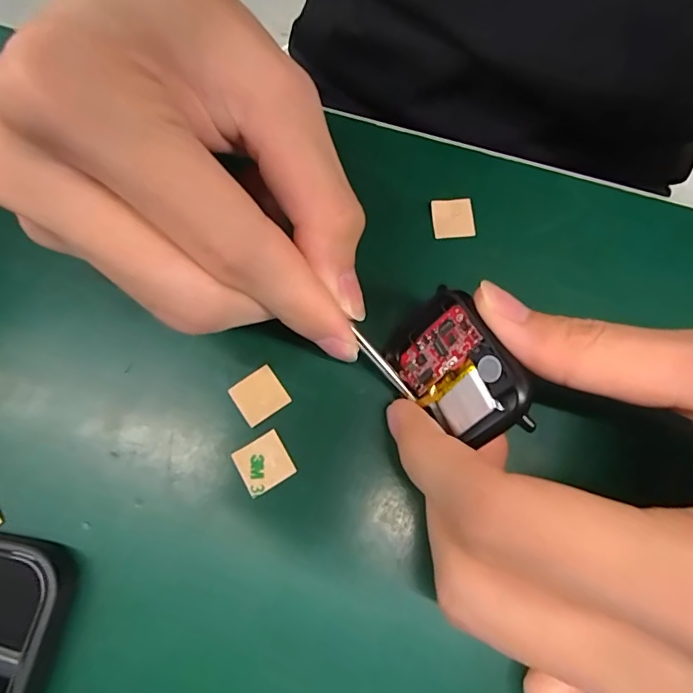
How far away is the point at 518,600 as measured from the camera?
0.10 metres

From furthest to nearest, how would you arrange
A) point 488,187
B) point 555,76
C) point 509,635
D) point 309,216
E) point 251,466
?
point 555,76, point 488,187, point 251,466, point 309,216, point 509,635

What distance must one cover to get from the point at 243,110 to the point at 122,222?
0.144ft

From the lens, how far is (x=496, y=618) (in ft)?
0.33

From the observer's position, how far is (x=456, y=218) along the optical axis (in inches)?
6.63

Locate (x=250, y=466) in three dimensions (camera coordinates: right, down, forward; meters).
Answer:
(-0.030, 0.037, 0.144)

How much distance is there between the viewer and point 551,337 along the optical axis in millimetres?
114

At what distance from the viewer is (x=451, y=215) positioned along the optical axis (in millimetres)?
168

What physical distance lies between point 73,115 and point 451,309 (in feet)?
0.34

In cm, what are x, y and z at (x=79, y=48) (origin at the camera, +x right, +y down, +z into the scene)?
(-5.4, -6.1, 9.2)

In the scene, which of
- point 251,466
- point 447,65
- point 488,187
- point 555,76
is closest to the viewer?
point 251,466

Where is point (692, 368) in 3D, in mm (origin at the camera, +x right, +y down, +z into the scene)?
(81, 5, 102)

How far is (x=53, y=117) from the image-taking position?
0.287 ft

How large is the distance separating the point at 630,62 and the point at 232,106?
0.24 m

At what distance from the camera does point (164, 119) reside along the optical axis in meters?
0.10

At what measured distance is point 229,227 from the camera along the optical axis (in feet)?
0.35

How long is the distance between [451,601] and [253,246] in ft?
0.31

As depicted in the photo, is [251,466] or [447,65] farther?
[447,65]

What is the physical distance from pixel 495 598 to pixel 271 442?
3.02 inches

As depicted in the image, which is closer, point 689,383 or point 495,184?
point 689,383

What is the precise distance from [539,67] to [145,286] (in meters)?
0.28

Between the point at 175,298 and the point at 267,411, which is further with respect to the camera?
the point at 267,411

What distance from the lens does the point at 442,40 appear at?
29.1 cm
